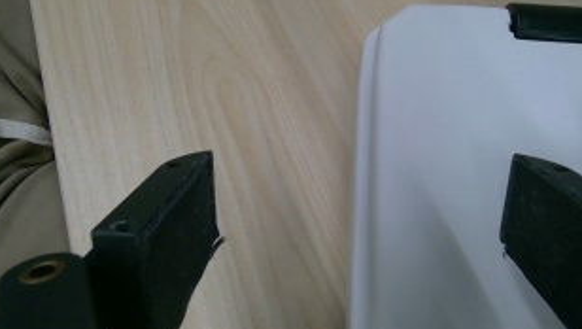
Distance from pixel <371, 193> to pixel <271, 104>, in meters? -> 0.064
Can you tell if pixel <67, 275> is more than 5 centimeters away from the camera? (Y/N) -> Y
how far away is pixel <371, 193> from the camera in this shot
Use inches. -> 5.2
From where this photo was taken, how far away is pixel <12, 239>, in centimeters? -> 24.0
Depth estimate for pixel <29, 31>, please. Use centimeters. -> 30.6
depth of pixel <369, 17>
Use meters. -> 0.193
